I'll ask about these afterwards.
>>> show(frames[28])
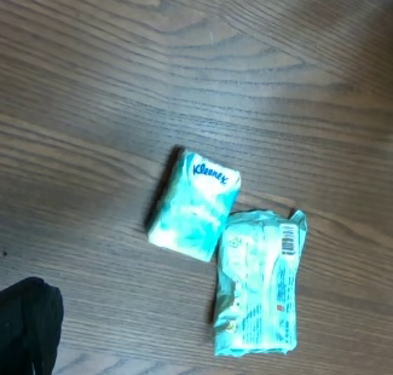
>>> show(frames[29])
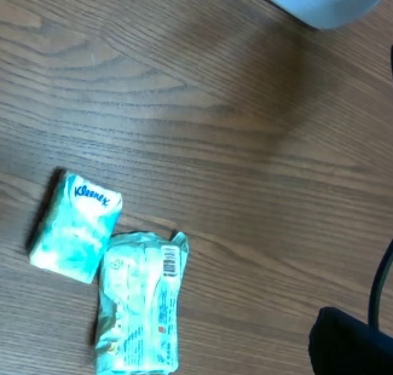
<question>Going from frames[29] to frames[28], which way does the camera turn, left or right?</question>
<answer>left</answer>
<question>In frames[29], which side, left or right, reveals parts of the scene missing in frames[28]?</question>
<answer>right</answer>
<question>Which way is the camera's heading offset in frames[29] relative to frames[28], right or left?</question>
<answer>right</answer>
